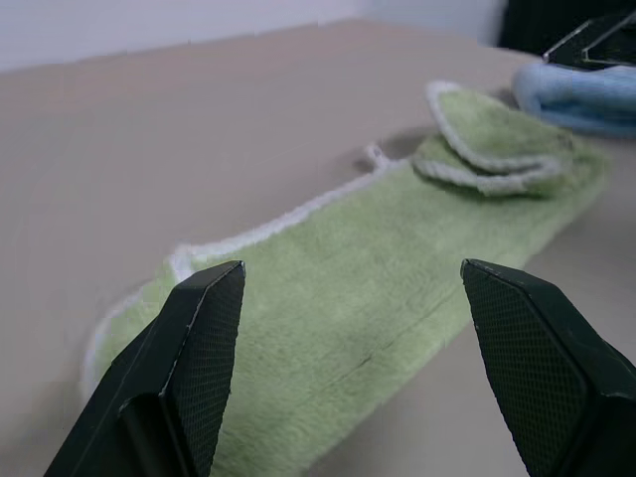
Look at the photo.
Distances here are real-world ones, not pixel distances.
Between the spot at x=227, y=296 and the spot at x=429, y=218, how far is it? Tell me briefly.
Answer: My estimate is 17.5cm.
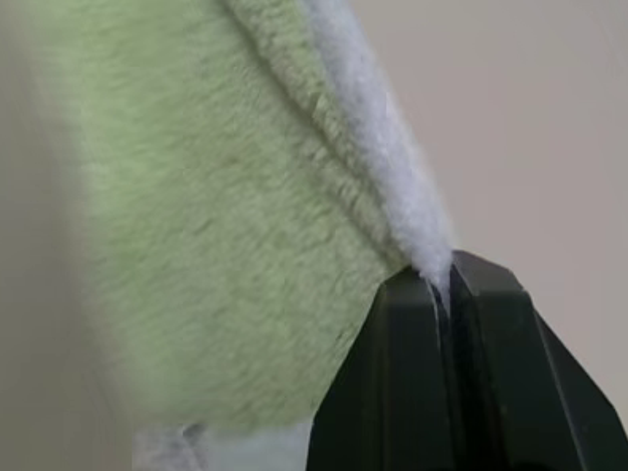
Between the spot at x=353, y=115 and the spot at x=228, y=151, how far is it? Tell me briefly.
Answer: My estimate is 2.6cm.
